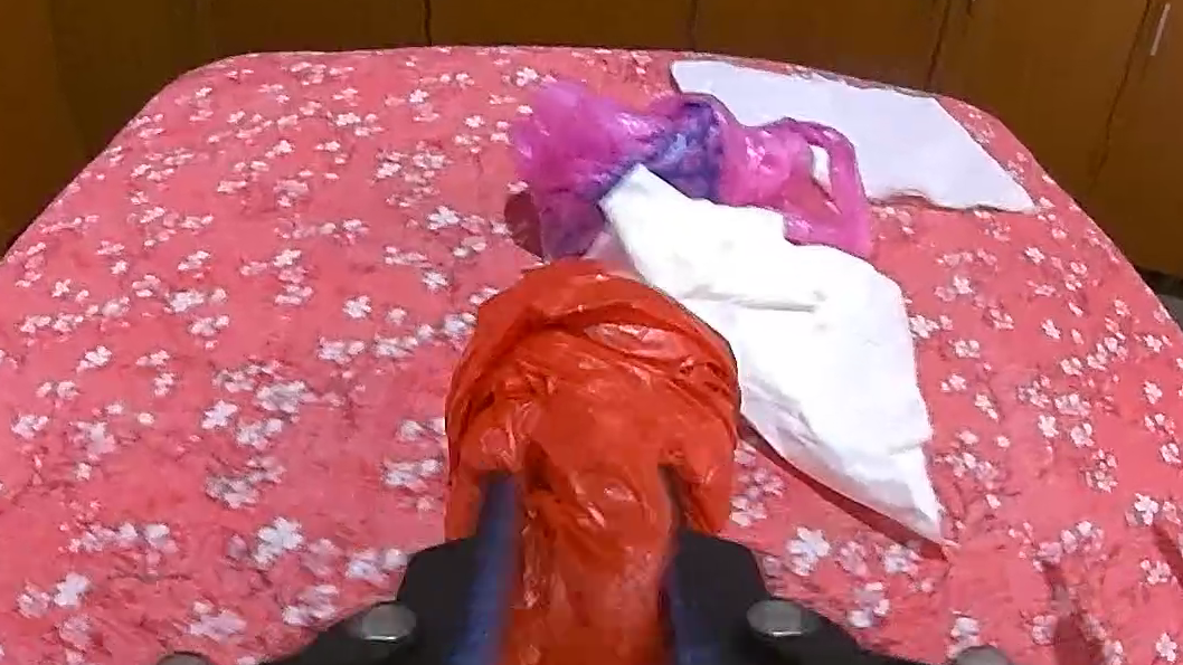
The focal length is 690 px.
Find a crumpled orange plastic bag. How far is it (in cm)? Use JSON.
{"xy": [593, 418], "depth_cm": 11.6}
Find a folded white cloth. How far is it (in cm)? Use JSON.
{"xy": [878, 127], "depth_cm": 33.7}
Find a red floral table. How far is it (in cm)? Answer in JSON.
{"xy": [140, 373], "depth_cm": 18.5}
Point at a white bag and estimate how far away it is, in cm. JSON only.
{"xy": [800, 329], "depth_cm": 19.1}
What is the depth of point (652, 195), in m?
0.195
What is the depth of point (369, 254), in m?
0.238
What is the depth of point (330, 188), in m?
0.269
